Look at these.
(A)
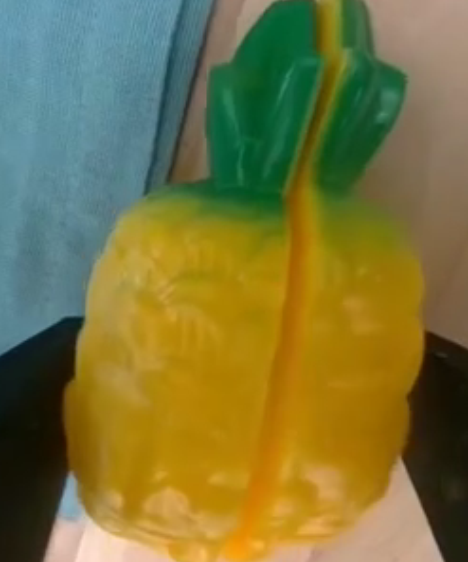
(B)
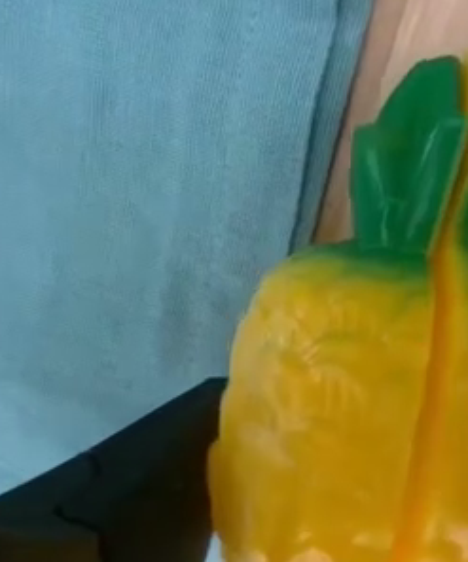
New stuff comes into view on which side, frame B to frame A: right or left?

right

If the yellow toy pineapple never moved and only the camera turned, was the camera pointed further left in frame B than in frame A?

yes

